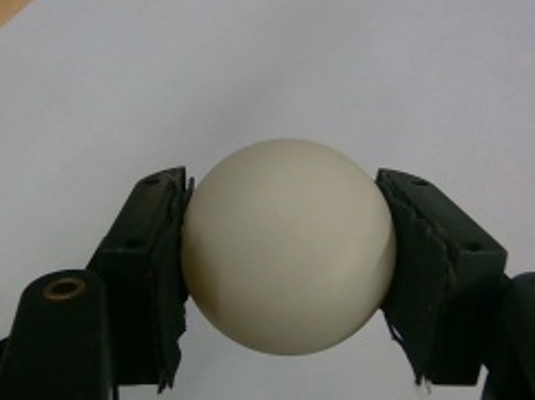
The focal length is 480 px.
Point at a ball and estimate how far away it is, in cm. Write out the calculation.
Position in the image: (286, 230)
Edge pixels: (182, 247), (394, 247)
Size in the image = 394 - 182 = 212 px
True size ≈ 3.9 cm
Depth = focal length · true size / size in the image = 480 · 3.9 / 212 = 8.8 cm
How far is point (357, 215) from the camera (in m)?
0.087
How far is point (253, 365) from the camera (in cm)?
23.0
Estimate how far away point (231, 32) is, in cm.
29.6
